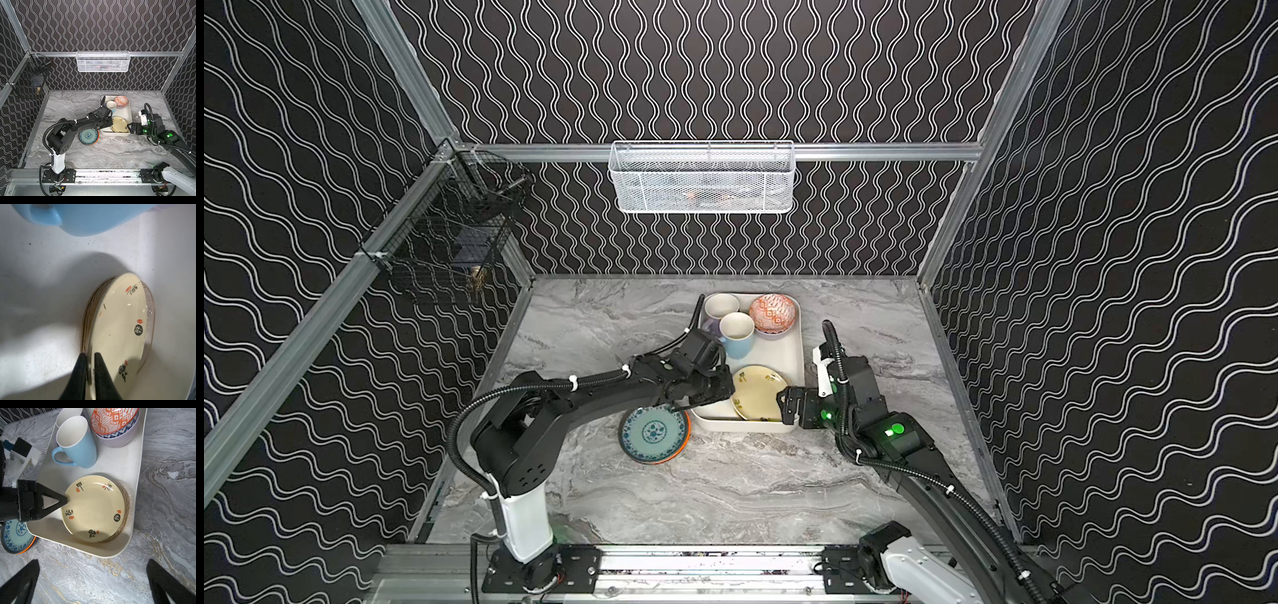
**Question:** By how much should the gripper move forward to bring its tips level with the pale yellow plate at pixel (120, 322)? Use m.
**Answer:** ~0.060 metres.

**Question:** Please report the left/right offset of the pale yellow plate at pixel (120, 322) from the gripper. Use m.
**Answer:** 0.042 metres to the right.

